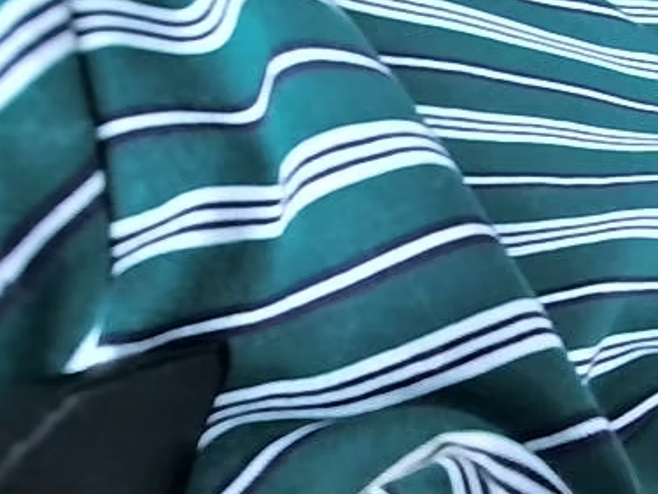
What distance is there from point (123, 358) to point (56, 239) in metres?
0.052

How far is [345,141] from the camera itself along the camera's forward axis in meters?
0.125

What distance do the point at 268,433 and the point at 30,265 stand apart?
0.180 feet

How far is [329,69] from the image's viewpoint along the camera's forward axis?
13.2 cm

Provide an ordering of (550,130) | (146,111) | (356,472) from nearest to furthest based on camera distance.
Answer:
(356,472), (146,111), (550,130)

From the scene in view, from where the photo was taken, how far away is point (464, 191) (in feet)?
0.389

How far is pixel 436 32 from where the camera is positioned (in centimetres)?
18.1

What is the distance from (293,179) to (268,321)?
33 mm

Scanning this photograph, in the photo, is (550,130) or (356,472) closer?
(356,472)

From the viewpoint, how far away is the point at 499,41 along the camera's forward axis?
0.190 metres

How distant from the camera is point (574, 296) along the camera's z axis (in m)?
0.143

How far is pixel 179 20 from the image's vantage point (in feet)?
0.475

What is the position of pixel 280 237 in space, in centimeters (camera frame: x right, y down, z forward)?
(-1.0, -0.2, 12.1)

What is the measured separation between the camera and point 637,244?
0.523 ft

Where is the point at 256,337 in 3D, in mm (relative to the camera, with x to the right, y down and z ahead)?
(-15, 19, 113)

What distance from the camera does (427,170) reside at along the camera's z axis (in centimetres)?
11.9

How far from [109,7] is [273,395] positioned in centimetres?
9.7

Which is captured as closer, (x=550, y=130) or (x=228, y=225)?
(x=228, y=225)

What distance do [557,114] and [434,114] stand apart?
0.050 metres

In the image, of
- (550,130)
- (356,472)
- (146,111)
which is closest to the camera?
(356,472)

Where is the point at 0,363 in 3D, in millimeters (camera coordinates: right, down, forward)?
(-57, 21, 106)

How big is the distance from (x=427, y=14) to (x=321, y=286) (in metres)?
0.114

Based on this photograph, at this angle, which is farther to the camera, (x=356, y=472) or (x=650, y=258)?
(x=650, y=258)
